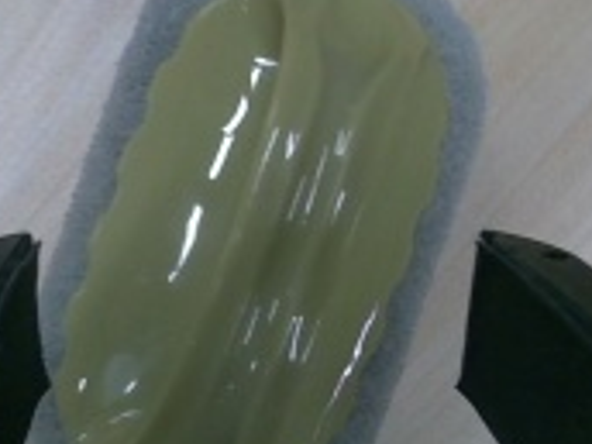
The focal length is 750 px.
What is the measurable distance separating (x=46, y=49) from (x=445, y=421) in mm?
134

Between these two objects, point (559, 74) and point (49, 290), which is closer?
point (49, 290)

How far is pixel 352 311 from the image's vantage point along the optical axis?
13.8cm

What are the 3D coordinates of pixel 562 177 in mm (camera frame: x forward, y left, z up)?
(198, -65, 11)

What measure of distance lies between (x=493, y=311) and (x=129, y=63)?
0.359 feet

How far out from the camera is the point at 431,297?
0.192 m

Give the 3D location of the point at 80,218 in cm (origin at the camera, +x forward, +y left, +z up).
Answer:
(17.3, 5.1, 0.1)

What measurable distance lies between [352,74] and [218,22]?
0.077 feet

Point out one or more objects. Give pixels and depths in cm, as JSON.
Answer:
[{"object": "sponge", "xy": [252, 239], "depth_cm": 13.0}]

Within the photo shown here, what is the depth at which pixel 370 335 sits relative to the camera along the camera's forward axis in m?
0.141

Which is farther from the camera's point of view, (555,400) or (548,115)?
(548,115)

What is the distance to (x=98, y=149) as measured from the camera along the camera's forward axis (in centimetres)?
17.3

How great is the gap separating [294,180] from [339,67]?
0.070ft

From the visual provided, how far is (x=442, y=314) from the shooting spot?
0.633 ft

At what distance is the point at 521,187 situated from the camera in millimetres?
196

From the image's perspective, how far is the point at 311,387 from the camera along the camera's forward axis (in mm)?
137

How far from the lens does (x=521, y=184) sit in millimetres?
195

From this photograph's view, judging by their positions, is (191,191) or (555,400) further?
(191,191)
